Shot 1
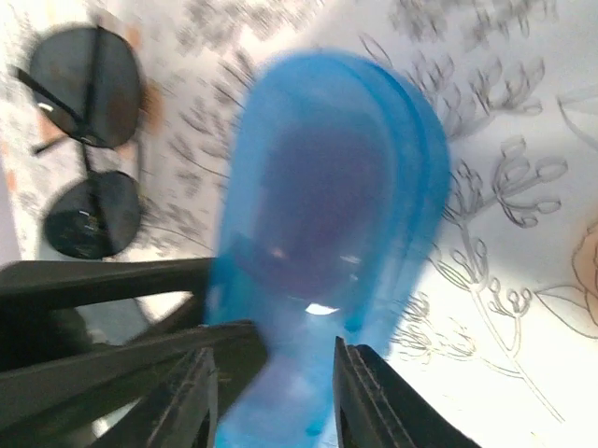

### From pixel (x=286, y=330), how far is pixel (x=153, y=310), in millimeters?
Roughly 150 mm

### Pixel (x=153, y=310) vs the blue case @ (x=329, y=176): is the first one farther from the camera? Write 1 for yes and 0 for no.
1

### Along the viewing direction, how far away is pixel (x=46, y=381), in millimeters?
Roughly 88 mm

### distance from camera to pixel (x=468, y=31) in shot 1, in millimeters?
Roughly 103 mm

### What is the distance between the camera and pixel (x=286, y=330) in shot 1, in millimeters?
Roughly 130 mm

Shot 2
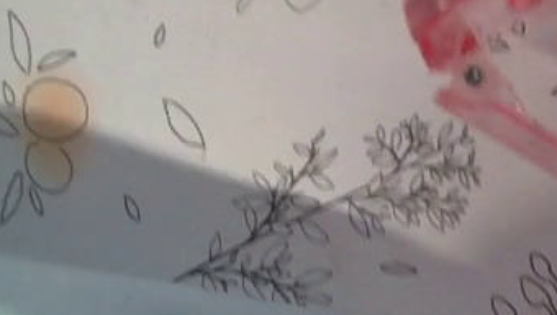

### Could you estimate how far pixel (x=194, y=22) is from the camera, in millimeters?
Roughly 117 mm

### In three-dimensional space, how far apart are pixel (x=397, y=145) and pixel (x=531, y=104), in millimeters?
Roughly 21 mm

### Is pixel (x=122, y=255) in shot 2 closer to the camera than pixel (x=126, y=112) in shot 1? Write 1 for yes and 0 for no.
1

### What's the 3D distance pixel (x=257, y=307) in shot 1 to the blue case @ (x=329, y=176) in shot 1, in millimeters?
Roughly 48 mm

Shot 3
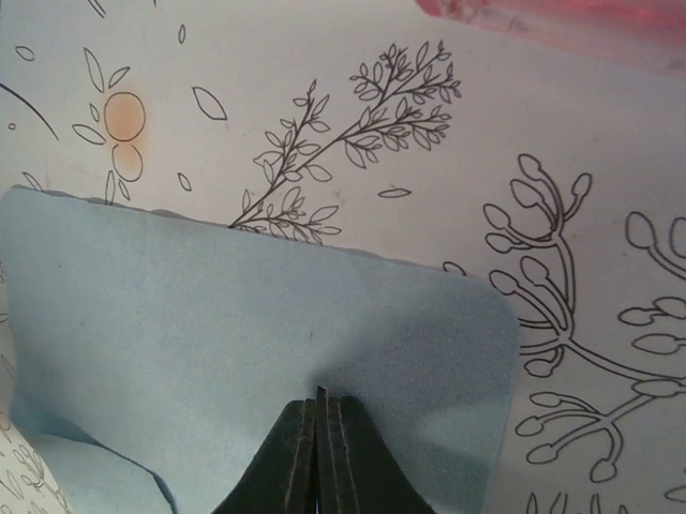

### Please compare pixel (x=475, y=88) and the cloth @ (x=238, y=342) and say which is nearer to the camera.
Pixel (x=475, y=88)

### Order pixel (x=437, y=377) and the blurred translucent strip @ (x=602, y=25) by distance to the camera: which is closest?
The blurred translucent strip @ (x=602, y=25)

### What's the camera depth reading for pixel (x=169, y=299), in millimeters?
Roughly 108 mm

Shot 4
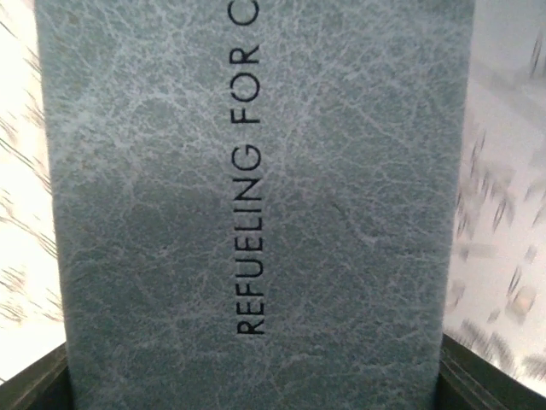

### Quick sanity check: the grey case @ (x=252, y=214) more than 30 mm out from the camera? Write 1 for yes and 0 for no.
1

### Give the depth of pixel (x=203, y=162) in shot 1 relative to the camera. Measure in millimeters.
Roughly 190 mm

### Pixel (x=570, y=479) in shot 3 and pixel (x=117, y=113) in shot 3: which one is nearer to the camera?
Pixel (x=570, y=479) in shot 3

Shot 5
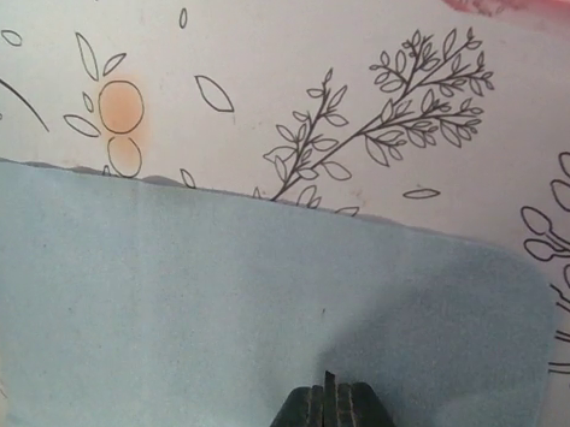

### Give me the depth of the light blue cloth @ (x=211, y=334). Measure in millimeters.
Roughly 109 mm

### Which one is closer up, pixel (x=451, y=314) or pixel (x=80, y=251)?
Pixel (x=451, y=314)

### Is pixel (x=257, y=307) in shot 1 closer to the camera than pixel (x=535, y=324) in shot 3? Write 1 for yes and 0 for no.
0

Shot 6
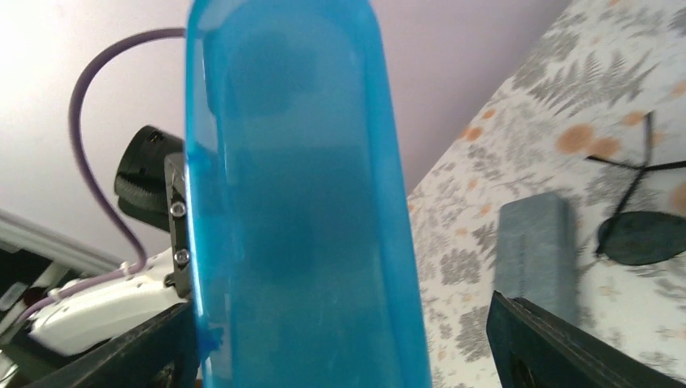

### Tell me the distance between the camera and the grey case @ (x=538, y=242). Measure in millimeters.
Roughly 334 mm

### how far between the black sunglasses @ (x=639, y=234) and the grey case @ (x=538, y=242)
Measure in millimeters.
Roughly 78 mm

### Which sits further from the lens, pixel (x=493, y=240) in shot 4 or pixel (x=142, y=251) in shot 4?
Pixel (x=493, y=240) in shot 4

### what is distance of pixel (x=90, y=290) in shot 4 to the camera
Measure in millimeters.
Roughly 59 mm

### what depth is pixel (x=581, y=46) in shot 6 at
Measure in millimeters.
Roughly 470 mm

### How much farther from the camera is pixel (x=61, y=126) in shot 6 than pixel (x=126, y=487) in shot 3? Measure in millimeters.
444 mm

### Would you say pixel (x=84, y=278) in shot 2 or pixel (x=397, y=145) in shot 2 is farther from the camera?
Pixel (x=84, y=278) in shot 2

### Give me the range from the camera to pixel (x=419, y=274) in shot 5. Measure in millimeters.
Roughly 83 mm

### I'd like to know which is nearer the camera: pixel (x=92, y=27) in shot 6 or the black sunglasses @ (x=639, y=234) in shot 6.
The black sunglasses @ (x=639, y=234) in shot 6

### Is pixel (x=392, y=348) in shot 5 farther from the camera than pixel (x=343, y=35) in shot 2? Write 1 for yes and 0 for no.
0

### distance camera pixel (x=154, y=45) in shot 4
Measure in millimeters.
Roughly 52 mm

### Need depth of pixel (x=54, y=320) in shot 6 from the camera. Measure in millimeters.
Roughly 328 mm

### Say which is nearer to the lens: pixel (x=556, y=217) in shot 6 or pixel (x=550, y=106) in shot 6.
Pixel (x=556, y=217) in shot 6

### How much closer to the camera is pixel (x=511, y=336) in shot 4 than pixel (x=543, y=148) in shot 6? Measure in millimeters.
319 mm

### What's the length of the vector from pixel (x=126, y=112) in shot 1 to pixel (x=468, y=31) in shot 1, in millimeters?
Roughly 178 mm

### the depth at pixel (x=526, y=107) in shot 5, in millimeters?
Roughly 71 mm

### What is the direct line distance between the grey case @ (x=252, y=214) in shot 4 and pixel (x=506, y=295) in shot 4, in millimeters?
Roughly 96 mm

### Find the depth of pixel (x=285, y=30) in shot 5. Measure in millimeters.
Roughly 88 mm

